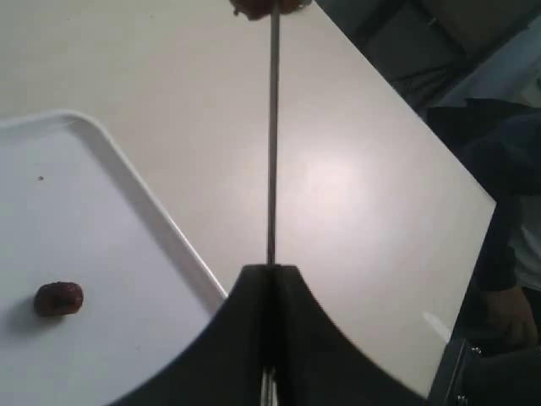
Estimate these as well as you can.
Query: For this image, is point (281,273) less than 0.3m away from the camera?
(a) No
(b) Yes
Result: (b) Yes
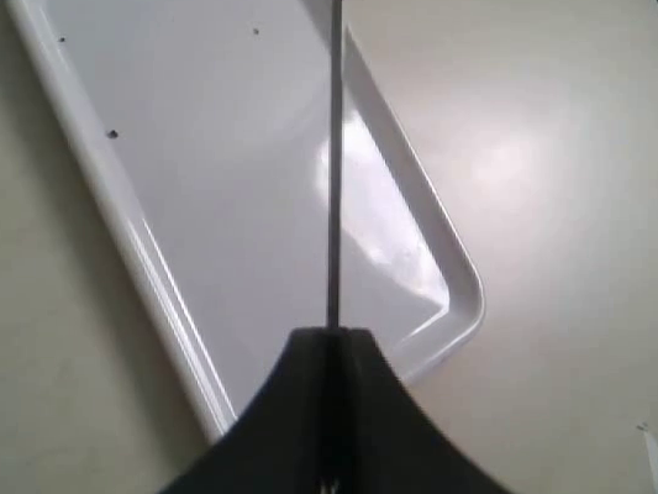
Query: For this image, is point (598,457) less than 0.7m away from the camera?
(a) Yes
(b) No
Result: (a) Yes
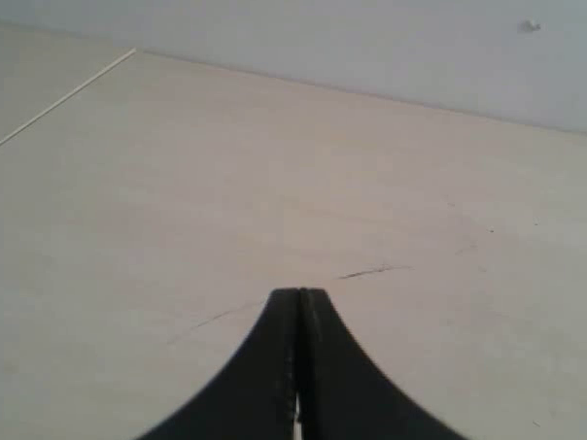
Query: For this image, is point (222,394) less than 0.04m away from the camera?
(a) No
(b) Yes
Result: (a) No
